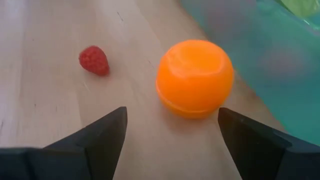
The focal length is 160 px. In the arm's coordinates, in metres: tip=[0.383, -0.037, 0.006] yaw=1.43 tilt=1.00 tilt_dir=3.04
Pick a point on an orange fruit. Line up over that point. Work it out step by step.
Orange fruit: pixel (195, 77)
Where the gripper would land: (174, 128)
Gap right in the image ≈ 0.012 m
Gap up in the image ≈ 0.013 m
Image right, in the arm's axes = (cos(yaw), sin(yaw)) = (cos(1.43), sin(1.43)) = (0.140, 0.990)
Image up, in the arm's axes = (-sin(yaw), cos(yaw)) = (-0.990, 0.140)
Move = gap right × image right + gap up × image up = 0.012 × (0.140, 0.990) + 0.013 × (-0.990, 0.140) = (-0.011, 0.014) m
Goal = tip + move = (0.383, -0.037) + (-0.011, 0.014) = (0.372, -0.023) m
Length of the move = √((-0.011)² + 0.014²) = 0.018 m
Lined up before the move (within 0.02 m)? 0.018 < 0.02, so yes
